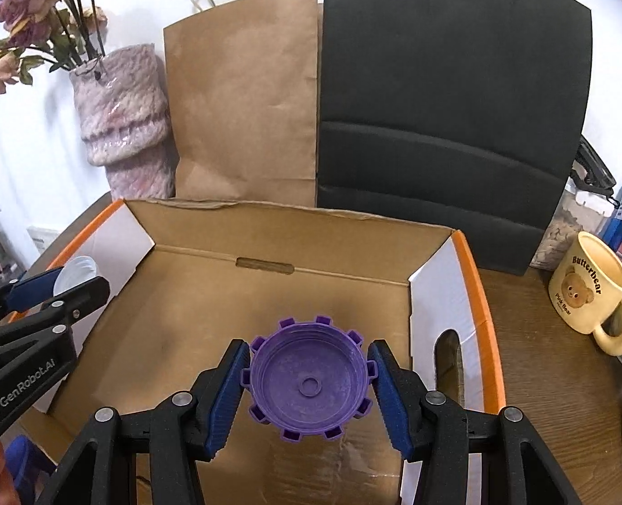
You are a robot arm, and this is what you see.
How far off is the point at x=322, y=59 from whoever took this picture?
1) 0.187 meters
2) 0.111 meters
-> 1
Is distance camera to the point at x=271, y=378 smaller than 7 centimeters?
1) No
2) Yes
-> 1
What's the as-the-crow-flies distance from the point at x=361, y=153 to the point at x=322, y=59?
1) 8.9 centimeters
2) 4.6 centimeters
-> 1
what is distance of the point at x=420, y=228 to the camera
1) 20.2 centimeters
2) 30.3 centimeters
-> 1
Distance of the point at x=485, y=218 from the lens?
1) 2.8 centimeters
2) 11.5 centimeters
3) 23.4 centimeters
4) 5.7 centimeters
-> 3
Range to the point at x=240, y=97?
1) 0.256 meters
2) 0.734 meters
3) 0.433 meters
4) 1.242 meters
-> 1
